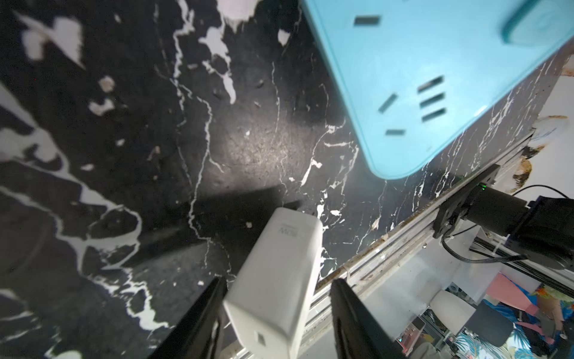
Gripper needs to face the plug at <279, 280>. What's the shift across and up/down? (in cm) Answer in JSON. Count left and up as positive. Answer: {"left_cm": 0.0, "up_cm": 0.7}
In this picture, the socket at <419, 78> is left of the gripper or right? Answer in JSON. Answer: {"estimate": "right"}
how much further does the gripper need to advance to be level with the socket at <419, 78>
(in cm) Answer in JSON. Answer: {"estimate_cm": 1.5}
